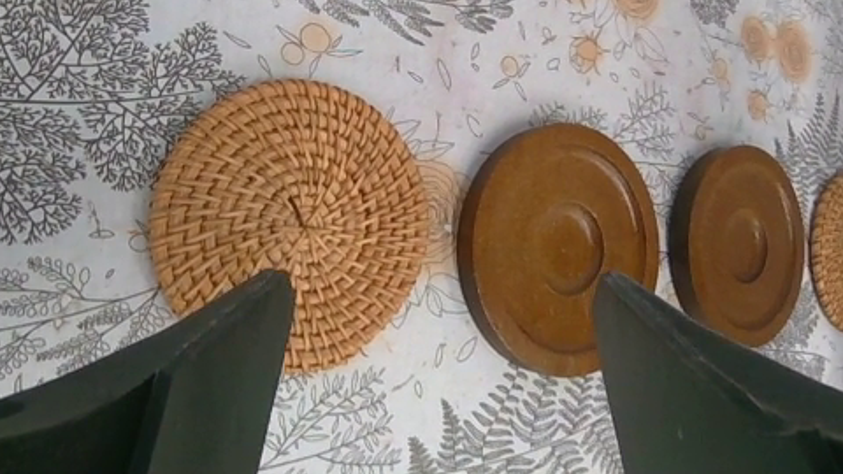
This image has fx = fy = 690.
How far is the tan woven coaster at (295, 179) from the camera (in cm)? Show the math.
Physical span: about 9.5 cm
Edge pixels: (170, 155), (416, 280)
Apparent span = sqrt((416 - 170)^2 + (280 - 155)^2) = 276 px
Depth = focal length * physical span / apparent span = 690 * 9.5 / 276 = 23.8 cm
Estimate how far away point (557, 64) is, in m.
0.310
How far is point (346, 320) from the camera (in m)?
0.239
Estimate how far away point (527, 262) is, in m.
0.283
